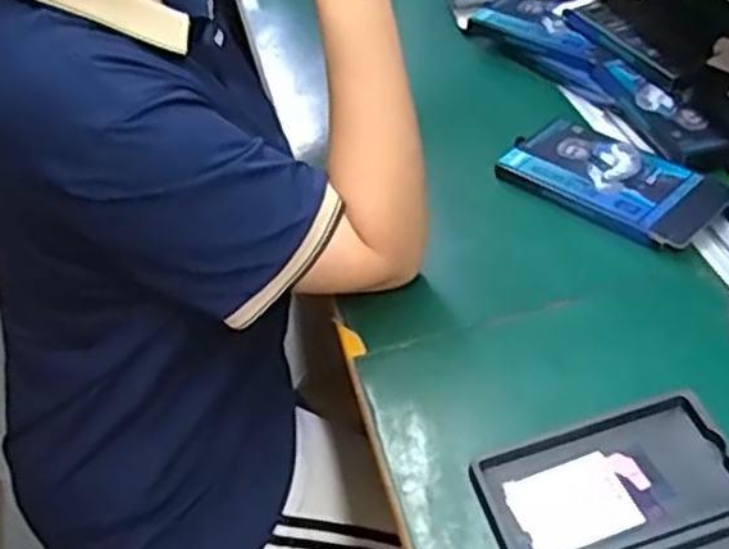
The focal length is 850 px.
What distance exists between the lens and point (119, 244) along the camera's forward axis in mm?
611

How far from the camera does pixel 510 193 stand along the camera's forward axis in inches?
30.03

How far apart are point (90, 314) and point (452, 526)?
358 mm

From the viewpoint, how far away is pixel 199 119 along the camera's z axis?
56.6 centimetres

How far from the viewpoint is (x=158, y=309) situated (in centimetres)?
69.3

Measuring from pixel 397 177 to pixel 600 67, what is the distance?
1.077 ft

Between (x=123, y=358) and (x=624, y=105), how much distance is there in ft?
1.695

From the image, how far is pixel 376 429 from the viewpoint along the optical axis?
1.954 ft

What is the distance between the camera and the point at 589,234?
27.74 inches

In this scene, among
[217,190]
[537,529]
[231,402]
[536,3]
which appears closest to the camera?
[537,529]

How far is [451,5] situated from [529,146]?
312 mm

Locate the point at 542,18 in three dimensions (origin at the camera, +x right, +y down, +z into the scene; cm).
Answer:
(19.2, -27.6, 91.3)

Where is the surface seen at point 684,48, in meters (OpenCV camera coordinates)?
(0.306, -0.216, 0.805)

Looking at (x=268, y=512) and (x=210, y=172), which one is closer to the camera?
(x=210, y=172)

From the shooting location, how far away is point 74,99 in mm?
531

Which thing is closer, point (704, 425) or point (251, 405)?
point (704, 425)

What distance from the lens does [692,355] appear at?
59.7 cm

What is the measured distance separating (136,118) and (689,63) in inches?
20.90

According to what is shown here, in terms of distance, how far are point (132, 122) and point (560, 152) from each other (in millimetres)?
402

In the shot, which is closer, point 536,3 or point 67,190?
point 67,190

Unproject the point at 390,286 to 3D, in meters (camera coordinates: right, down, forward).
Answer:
(0.020, 0.010, 0.668)

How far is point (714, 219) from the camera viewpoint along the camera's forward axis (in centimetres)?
68.7

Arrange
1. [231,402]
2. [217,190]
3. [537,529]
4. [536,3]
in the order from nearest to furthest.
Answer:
1. [537,529]
2. [217,190]
3. [231,402]
4. [536,3]
